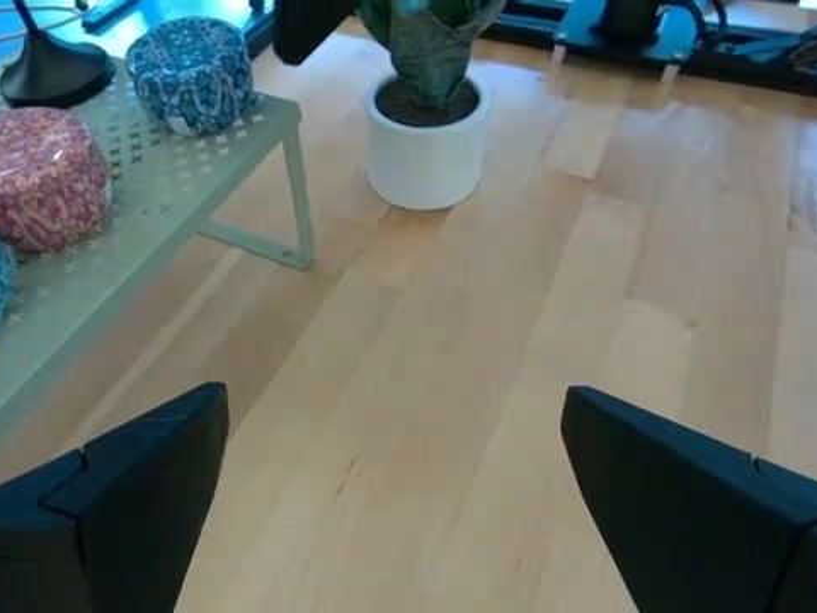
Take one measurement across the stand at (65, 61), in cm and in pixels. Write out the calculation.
Actual span ~ 5.3 cm
Edges: (20, 54), (112, 70)
Span in pixels = sqrt((112 - 20)**2 + (70 - 54)**2) = 93 px
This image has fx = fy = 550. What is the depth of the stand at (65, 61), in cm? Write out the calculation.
Distance from the camera = focal length * actual span / span in pixels = 550 * 5.3 / 93 = 31.3 cm
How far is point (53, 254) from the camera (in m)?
0.250
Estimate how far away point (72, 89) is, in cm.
32.0
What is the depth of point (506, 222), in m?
0.435
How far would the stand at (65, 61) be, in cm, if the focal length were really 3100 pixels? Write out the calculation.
Distance from the camera = focal length * actual span / span in pixels = 3100 * 5.3 / 93 = 176.7 cm
